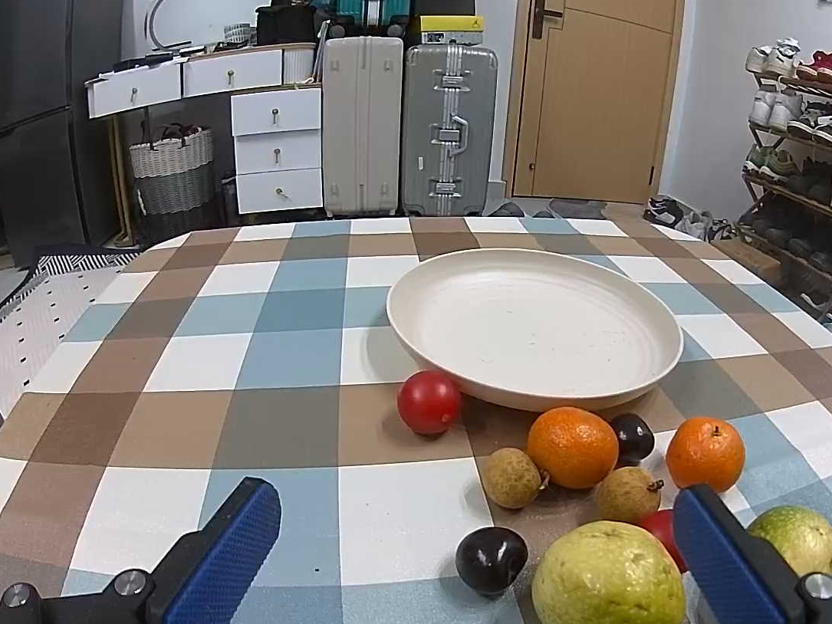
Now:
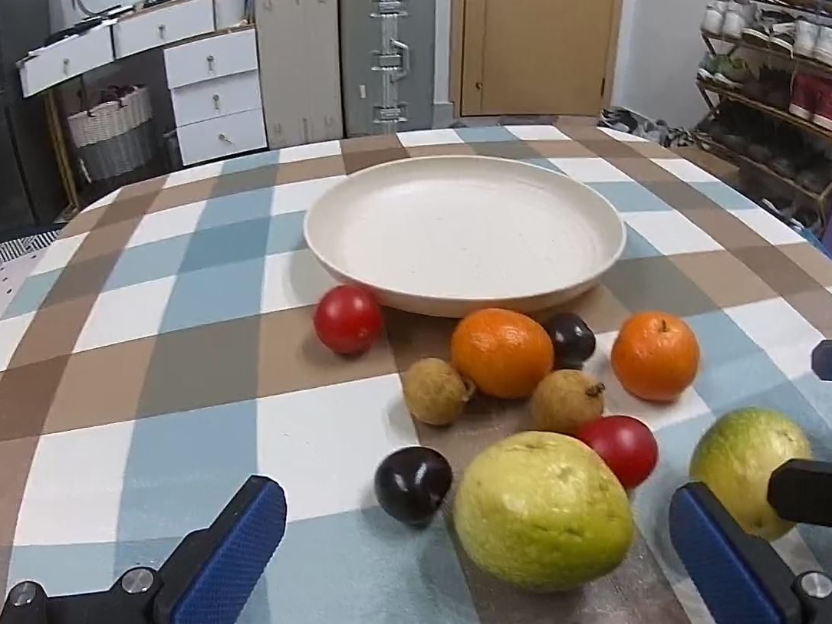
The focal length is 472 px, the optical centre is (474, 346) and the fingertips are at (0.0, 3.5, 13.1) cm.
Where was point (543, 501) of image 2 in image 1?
[618, 580]
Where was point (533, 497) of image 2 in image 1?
[610, 577]
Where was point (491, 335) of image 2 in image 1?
[568, 432]
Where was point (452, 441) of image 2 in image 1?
[523, 523]
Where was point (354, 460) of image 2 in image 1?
[431, 533]
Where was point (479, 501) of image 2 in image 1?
[562, 579]
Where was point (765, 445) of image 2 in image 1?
[800, 538]
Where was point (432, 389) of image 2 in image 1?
[513, 477]
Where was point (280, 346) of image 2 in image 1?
[360, 419]
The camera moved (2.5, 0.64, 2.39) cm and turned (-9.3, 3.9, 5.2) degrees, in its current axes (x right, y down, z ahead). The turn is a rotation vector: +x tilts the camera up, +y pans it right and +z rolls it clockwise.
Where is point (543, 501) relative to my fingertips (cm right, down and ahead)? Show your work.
Same point in image 1: (618, 580)
Lens distortion: too large to triangulate
Estimated depth ~ 11.7 cm
Right of the camera ~ 1.8 cm
Down from the camera ~ 4.0 cm
From the fingertips = (right, down, depth) - fingertips = (1.8, 4.0, 11.7) - (0.0, 3.5, 13.1) = (1.8, 0.5, -1.4) cm
Is that point where the fingertips would close? yes
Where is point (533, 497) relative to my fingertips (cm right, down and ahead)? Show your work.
Same point in image 1: (610, 577)
Lens distortion: too large to triangulate
Estimated depth ~ 11.8 cm
Right of the camera = (x - centre x) * depth / focal length = (533 - 474) * 11.8 / 472 = 1.5 cm
Down from the camera = (y - centre y) * depth / focal length = (497 - 346) * 11.8 / 472 = 3.8 cm
From the fingertips = (right, down, depth) - fingertips = (1.5, 3.8, 11.8) - (0.0, 3.5, 13.1) = (1.5, 0.3, -1.3) cm
Is that point where the fingertips would close? yes
